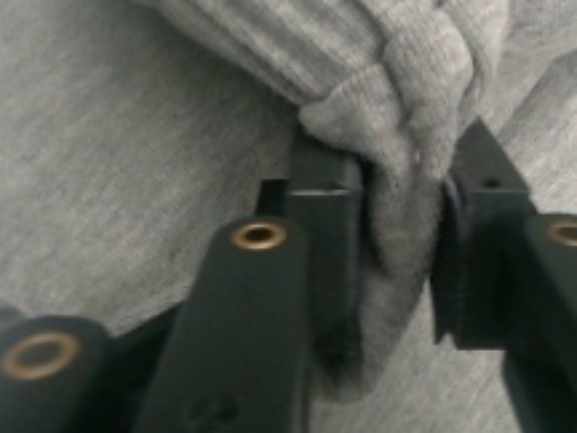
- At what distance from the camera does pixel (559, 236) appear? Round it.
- around 0.07 meters
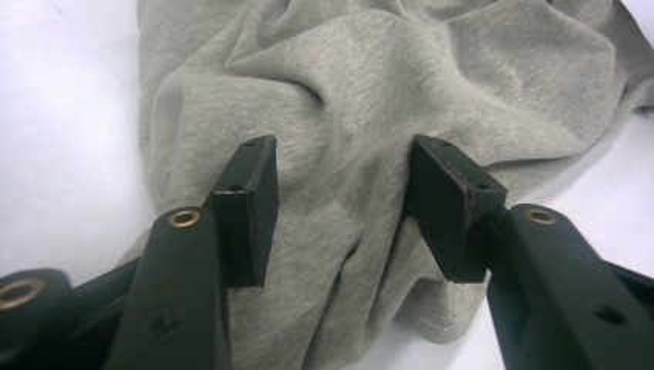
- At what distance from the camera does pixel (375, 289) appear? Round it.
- around 0.11 meters
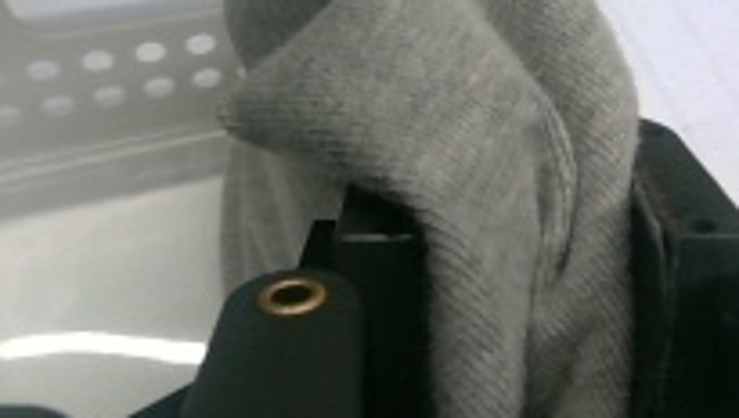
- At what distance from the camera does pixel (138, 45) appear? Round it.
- around 0.24 meters
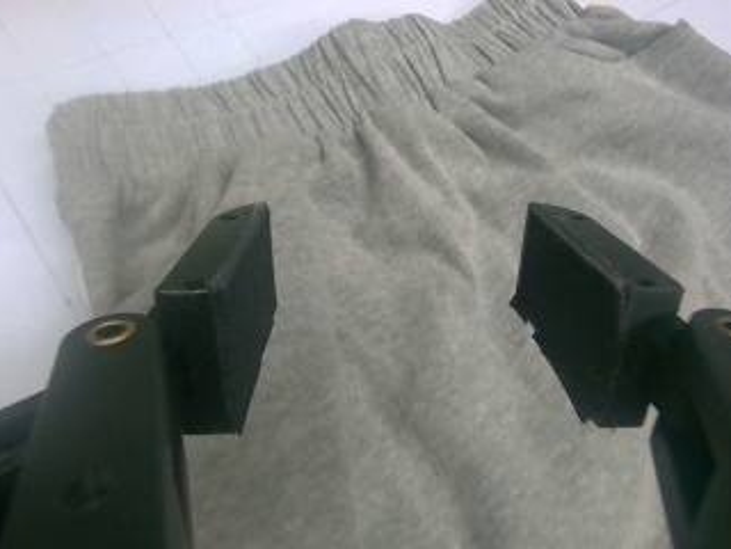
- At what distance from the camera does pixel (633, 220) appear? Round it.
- around 0.24 meters
